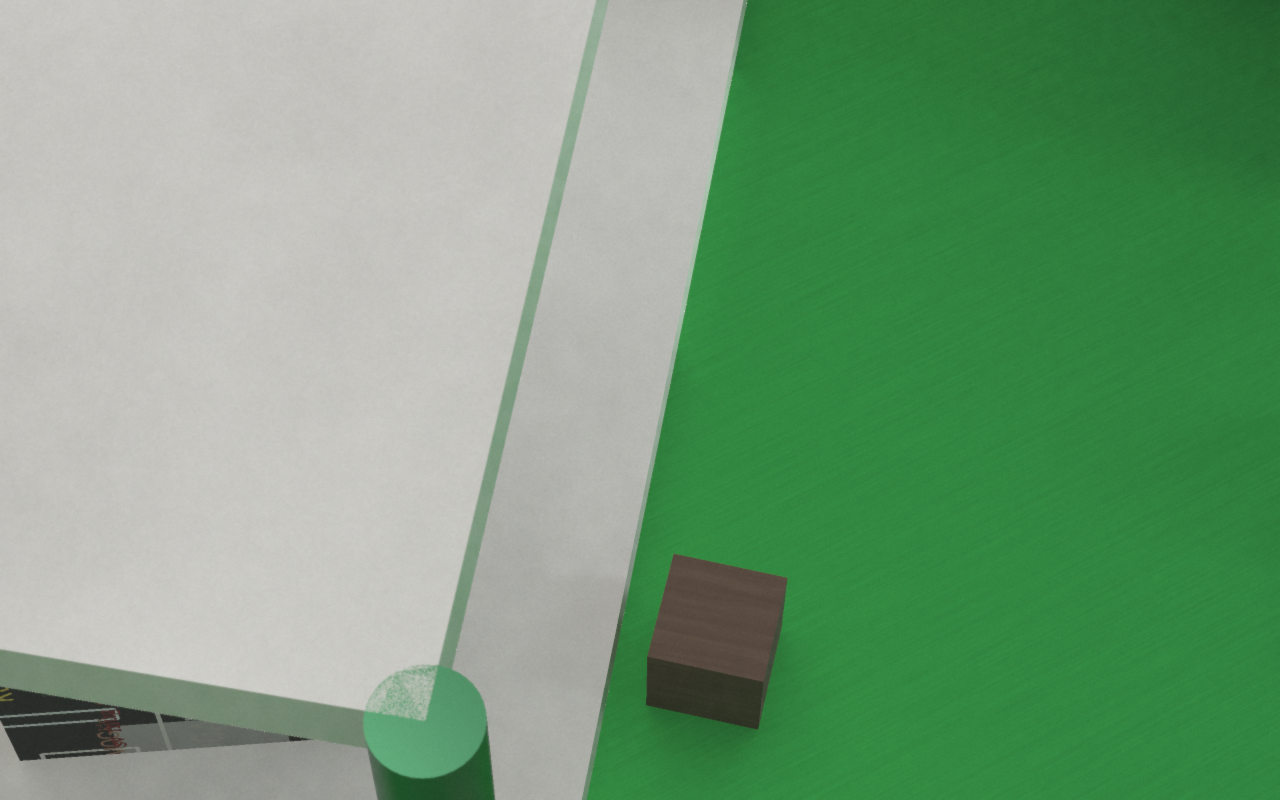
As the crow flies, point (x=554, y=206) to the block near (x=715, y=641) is 0.24 m.
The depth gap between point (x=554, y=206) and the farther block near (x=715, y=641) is 0.23 m.
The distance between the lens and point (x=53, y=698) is 0.61 m.
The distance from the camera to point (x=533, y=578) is 0.66 m.
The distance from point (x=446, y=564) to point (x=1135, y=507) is 0.35 m.
